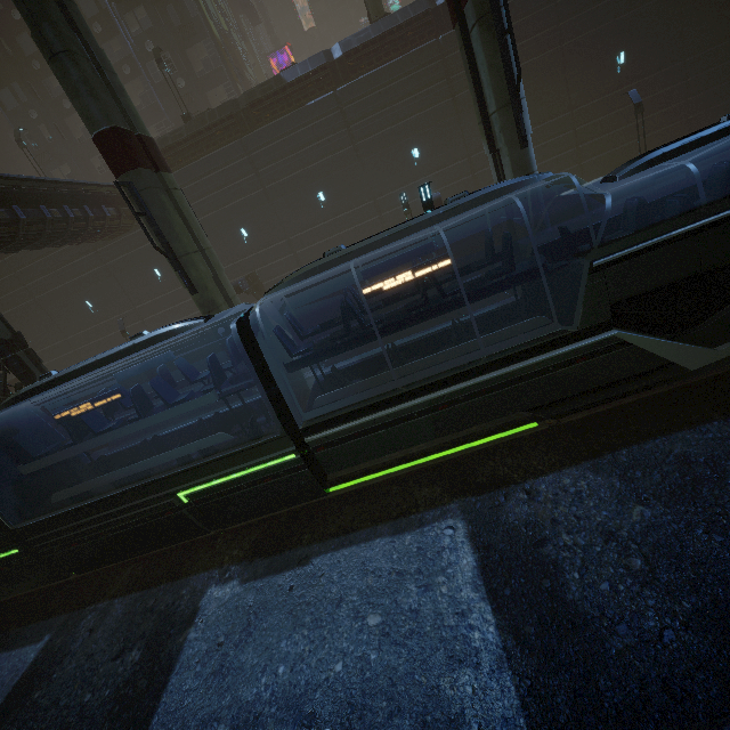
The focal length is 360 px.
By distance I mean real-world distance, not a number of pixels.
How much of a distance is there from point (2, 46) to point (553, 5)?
3871 cm

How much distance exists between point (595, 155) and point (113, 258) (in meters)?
30.8

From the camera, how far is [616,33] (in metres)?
19.2

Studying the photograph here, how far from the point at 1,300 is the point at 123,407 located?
80.5 ft

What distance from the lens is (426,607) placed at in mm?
6855

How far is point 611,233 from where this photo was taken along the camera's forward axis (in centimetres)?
883

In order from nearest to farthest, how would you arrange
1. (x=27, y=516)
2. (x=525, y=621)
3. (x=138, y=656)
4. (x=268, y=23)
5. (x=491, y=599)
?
(x=525, y=621) < (x=491, y=599) < (x=138, y=656) < (x=27, y=516) < (x=268, y=23)

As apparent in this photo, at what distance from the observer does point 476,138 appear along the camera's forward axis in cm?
2130

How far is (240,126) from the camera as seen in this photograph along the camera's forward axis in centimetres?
2134

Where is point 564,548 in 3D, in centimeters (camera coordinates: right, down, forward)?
(371, 342, 681)

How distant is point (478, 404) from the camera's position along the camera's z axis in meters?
7.92

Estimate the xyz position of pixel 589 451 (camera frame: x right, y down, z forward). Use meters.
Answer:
(5.23, 2.01, 8.52)

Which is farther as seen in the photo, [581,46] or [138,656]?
[581,46]

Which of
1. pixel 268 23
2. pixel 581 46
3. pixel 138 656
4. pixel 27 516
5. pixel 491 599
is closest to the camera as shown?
pixel 491 599

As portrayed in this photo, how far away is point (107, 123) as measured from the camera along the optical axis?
391 inches

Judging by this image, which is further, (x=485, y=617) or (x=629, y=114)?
(x=629, y=114)

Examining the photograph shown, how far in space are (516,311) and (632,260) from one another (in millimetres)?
3184

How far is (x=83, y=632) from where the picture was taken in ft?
32.1

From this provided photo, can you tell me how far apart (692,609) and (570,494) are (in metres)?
2.57

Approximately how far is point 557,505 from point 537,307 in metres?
4.93

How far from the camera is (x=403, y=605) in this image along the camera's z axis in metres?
7.06

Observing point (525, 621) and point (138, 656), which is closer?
point (525, 621)

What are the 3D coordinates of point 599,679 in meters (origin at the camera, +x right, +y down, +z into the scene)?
(3.26, 4.37, 5.07)
